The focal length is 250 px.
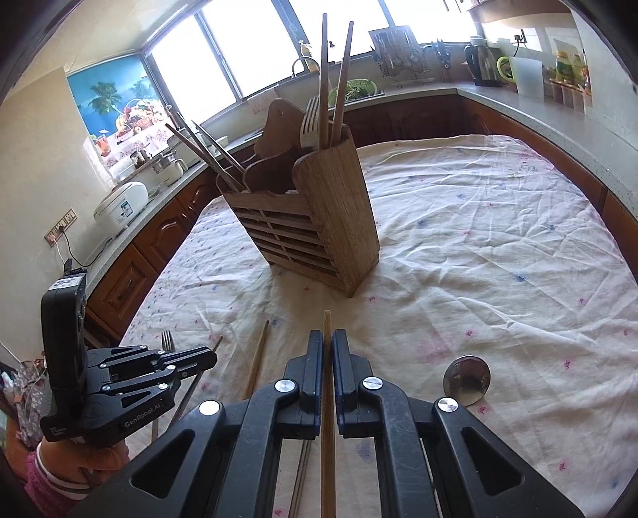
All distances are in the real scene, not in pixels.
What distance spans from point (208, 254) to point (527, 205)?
51.5 centimetres

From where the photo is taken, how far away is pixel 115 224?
3.049 ft

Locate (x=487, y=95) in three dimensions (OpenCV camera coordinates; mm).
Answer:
(558, -609, 530)

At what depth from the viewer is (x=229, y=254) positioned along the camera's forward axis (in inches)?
15.12

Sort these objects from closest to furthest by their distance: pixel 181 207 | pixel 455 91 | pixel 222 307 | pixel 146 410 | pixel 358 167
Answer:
pixel 146 410 → pixel 358 167 → pixel 222 307 → pixel 455 91 → pixel 181 207

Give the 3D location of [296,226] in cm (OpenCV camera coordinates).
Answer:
(-2.3, -3.9, 20.1)

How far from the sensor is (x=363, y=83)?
1055 mm

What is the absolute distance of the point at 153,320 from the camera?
339 mm

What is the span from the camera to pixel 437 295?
20.2cm

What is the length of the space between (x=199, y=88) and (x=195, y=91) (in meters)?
0.057

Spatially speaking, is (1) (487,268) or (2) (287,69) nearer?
(1) (487,268)

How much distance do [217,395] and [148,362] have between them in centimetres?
7.6

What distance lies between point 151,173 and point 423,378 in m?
1.957

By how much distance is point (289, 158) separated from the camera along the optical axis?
215 mm

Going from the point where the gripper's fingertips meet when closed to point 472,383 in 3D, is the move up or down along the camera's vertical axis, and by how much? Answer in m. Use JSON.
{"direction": "down", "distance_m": 0.037}

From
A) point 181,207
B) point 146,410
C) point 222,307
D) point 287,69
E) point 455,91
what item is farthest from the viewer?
point 287,69

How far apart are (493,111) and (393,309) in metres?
0.773

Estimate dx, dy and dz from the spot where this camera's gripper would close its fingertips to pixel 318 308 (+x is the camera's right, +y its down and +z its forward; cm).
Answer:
(-0.6, -0.2, 11.3)

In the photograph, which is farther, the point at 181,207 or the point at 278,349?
the point at 181,207

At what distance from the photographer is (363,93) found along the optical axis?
1.047 metres

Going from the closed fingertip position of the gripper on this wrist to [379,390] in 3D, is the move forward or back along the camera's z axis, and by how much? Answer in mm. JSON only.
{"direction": "back", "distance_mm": 58}

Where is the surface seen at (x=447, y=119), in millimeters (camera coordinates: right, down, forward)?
(570, -715, 868)

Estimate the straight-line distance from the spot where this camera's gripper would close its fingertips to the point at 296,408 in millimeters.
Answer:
61

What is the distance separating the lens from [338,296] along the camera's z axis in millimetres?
245

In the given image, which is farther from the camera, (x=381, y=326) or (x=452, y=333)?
(x=381, y=326)

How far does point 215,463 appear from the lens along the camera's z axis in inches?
1.81

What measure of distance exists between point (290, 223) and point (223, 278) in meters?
0.188
